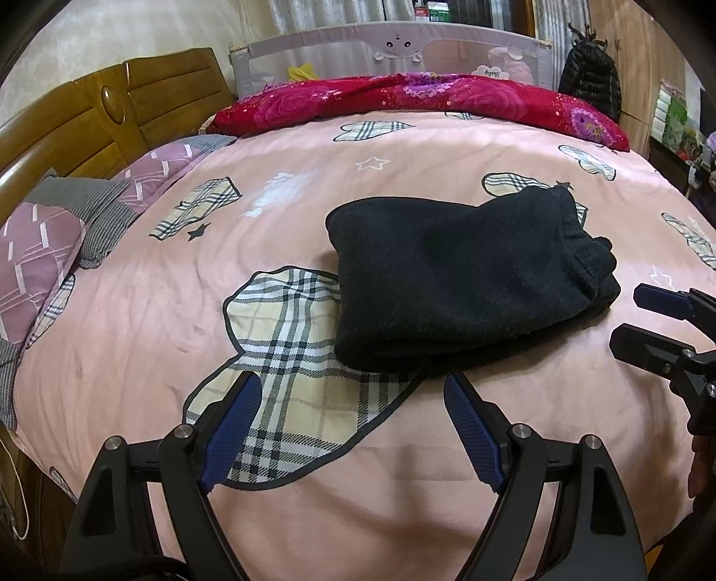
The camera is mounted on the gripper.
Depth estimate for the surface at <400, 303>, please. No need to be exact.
14 centimetres
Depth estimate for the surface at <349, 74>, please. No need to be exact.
122 centimetres
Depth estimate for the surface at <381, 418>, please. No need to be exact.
15 centimetres
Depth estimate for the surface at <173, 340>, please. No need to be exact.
21 centimetres
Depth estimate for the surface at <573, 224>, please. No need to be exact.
17 centimetres
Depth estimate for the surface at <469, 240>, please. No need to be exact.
18 centimetres
